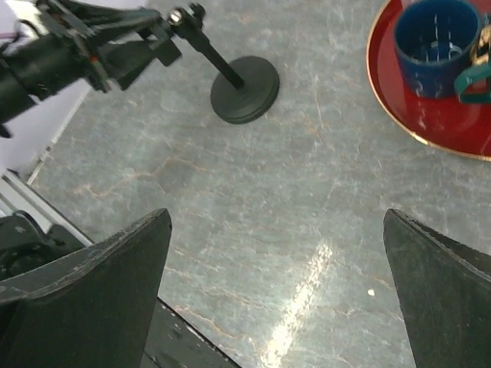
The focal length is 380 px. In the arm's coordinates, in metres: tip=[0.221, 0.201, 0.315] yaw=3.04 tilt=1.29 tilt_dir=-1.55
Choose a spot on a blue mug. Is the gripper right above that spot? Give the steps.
Blue mug: pixel (438, 29)
Going straight down, the gripper lands at: (385, 284)
Offset right in the picture ≈ 0.099 m
Offset up in the picture ≈ 0.274 m
Picture right, in the arm's axes = (cos(yaw), sin(yaw)) = (cos(3.04), sin(3.04)) = (-0.995, 0.101)
Picture up, in the arm's axes = (-sin(yaw), cos(yaw)) = (-0.101, -0.995)
Move = offset right × picture right + offset up × picture up = 0.099 × (-0.995, 0.101) + 0.274 × (-0.101, -0.995) = (-0.126, -0.263) m
Target = tip + move = (0.221, 0.201) + (-0.126, -0.263) = (0.095, -0.062) m
Distance to move = √((-0.126)² + (-0.263)²) = 0.292 m
Lined up (within 0.02 m)? 0.292 ≥ 0.02, so no
